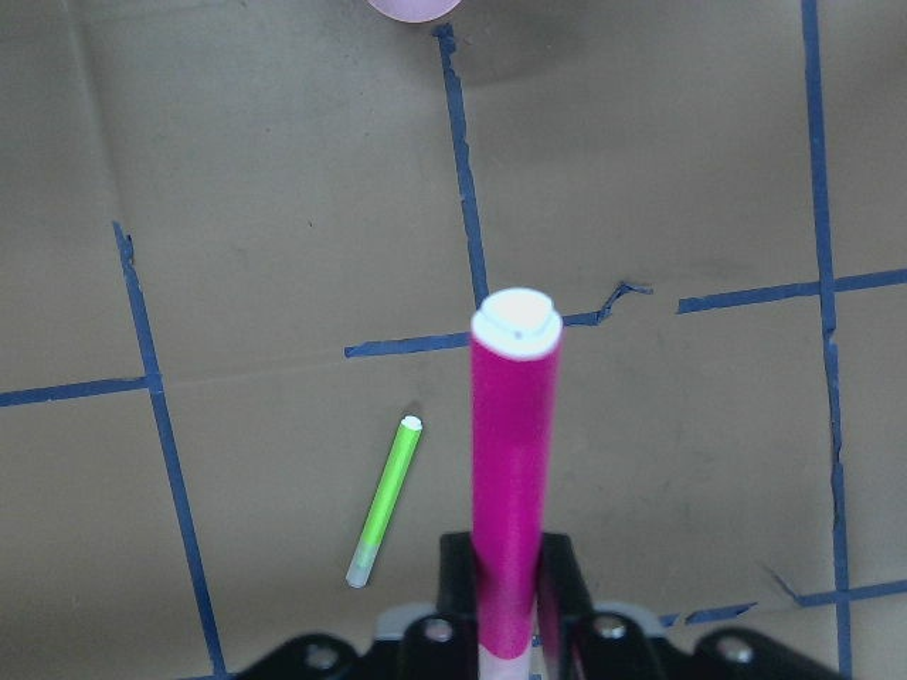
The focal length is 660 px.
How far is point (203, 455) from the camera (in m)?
0.475
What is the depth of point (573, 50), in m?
0.433
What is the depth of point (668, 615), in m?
0.496
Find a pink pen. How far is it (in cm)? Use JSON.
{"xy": [517, 326], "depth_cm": 11.0}
